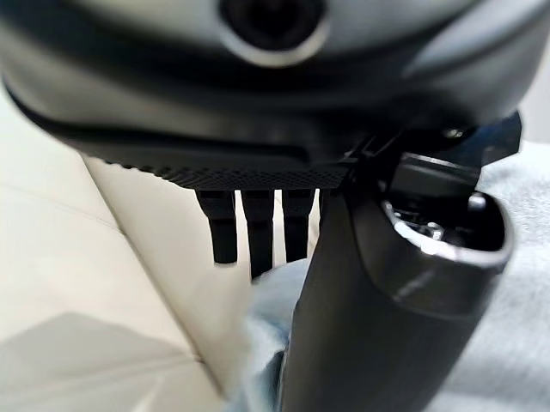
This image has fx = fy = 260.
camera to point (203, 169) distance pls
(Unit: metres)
That's 0.077 m.
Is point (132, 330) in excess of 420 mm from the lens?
no
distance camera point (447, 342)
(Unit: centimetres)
Around 6.6 cm.
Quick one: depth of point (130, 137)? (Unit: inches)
I'd estimate 2.6 in.
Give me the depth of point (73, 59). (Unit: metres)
It's 0.044 m away.
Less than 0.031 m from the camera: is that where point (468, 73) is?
no
